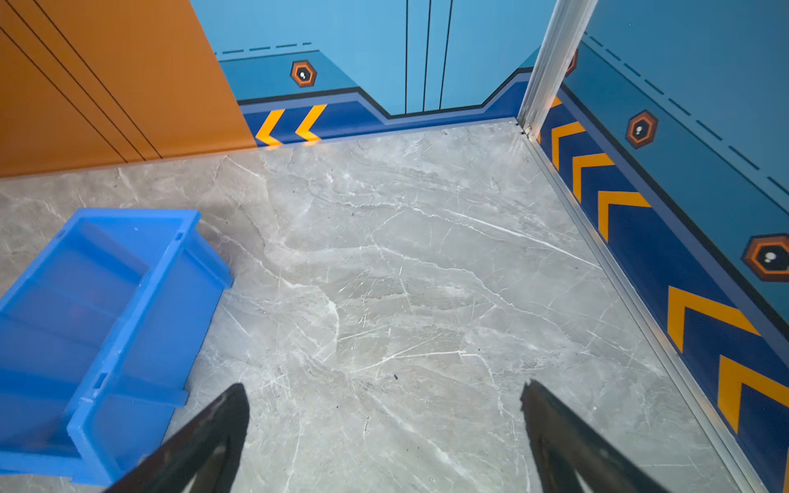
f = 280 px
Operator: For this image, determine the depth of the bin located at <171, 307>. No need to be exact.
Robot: 0.30 m
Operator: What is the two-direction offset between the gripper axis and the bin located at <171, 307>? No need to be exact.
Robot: 0.23 m left, 0.11 m down
